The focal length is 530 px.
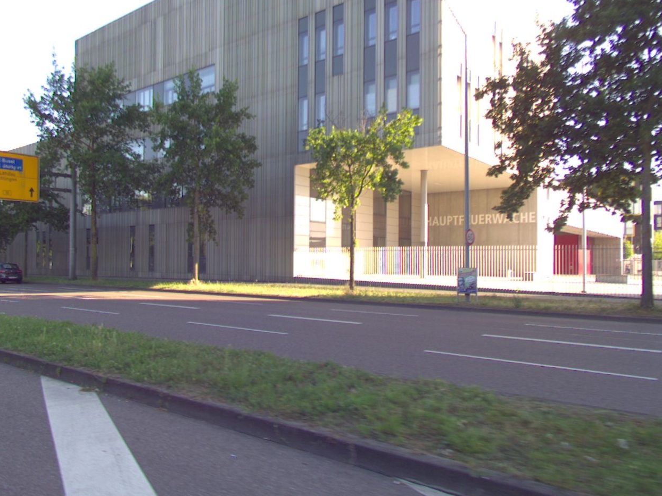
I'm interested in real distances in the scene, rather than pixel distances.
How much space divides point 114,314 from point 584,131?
1443 centimetres

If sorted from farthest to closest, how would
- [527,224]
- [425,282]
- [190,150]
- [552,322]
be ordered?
[527,224] > [425,282] > [190,150] > [552,322]

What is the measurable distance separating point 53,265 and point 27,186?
19.5 meters

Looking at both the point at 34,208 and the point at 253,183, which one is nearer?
the point at 253,183

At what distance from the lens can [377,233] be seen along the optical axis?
41197mm

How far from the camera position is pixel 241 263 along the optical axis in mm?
35013

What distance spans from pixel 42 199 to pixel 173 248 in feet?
35.8

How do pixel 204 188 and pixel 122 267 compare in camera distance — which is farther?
pixel 122 267

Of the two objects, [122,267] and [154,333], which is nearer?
[154,333]

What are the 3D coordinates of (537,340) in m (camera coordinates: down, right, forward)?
(1.79, 4.08, 11.04)

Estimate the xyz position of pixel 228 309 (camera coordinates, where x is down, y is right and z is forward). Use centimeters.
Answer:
(199, -344, 1751)

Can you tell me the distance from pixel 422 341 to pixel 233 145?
18.4 m

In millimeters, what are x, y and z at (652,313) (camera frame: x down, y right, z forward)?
(1765, 8866, 15690)

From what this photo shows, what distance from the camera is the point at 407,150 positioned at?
2222cm

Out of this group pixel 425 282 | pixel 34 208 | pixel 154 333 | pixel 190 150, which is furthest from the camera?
pixel 34 208

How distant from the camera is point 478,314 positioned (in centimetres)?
1759

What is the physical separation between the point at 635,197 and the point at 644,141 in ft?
11.8

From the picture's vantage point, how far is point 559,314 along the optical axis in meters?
16.3

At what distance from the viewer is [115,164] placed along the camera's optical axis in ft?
98.3

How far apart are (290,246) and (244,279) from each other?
4374 millimetres

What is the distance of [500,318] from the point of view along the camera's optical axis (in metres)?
16.0

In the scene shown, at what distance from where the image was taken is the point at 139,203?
3533 centimetres

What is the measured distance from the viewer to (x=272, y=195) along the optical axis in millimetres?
33690
